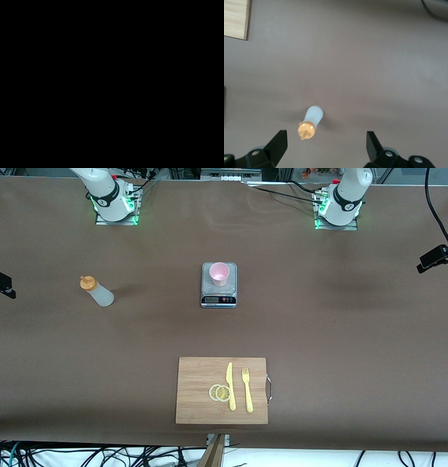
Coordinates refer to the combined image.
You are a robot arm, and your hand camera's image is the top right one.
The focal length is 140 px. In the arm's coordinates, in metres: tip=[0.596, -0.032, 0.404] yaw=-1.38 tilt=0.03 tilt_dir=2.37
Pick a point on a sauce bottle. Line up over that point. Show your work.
Sauce bottle: at (311, 122)
Spot straight below the gripper: (335, 86)
Offset right in the image ≈ -0.077 m
Offset up in the image ≈ -0.102 m
Image right, in the arm's axes = (cos(yaw), sin(yaw)) = (cos(-1.38), sin(-1.38)) = (0.190, -0.982)
Image up, in the arm's axes = (-sin(yaw), cos(yaw)) = (0.982, 0.190)
Move = offset right × image right + offset up × image up = -0.077 × (0.190, -0.982) + (-0.102) × (0.982, 0.190) = (-0.115, 0.056) m
New position = tip + move = (0.596, -0.032) + (-0.115, 0.056) = (0.481, 0.024) m
Distance to move = √((-0.115)² + 0.056²) = 0.128 m
Lined up to begin with (within 0.02 m)? 0.128 ≥ 0.02, so no
